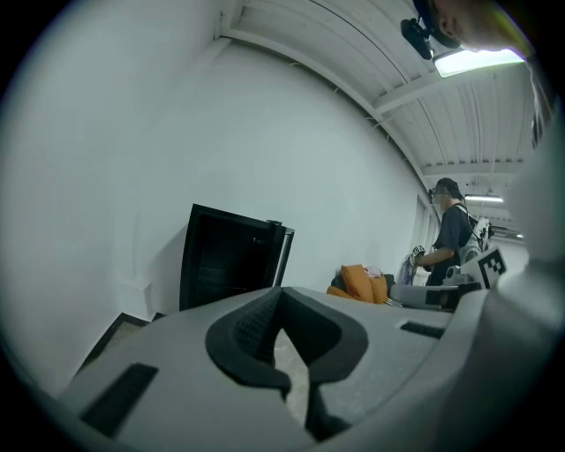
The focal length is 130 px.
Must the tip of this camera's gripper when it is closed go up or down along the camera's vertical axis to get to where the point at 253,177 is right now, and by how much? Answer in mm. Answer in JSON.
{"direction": "up", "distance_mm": 378}

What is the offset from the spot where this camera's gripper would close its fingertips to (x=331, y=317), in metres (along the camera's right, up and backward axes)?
(0.015, 0.010, 0.057)

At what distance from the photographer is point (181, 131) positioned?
0.638m

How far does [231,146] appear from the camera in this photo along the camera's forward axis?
802mm

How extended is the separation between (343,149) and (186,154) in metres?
1.378

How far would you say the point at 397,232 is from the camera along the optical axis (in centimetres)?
184.1

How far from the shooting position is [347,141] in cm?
120.8

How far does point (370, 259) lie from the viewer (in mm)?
1541

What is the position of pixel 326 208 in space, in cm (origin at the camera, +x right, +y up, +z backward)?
(38.6, 14.0, -116.1)

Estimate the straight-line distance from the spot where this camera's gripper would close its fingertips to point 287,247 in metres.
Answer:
0.821

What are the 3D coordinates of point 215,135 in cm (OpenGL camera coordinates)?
(-45.4, 60.0, -74.5)

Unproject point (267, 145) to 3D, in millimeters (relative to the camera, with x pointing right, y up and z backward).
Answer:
(-114, 588, -901)

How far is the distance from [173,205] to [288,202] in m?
0.796

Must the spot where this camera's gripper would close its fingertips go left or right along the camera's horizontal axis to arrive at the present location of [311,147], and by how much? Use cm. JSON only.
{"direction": "right", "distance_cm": 23.3}

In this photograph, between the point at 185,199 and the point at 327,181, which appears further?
the point at 327,181

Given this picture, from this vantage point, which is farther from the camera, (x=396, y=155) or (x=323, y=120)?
(x=396, y=155)

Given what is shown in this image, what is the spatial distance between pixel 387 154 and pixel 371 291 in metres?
1.923

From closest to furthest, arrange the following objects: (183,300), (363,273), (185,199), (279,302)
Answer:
1. (279,302)
2. (183,300)
3. (185,199)
4. (363,273)

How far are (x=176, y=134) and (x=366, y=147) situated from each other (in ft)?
6.219

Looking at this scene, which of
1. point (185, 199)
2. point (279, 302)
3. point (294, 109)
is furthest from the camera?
point (294, 109)

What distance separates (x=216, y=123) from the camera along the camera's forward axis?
0.731 m

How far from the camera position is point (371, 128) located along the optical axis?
4.528ft

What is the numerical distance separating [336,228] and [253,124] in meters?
1.143

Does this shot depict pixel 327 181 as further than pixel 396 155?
No

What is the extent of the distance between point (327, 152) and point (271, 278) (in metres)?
1.164

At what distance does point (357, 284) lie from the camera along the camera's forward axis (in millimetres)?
1175

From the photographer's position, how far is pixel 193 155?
0.707 m
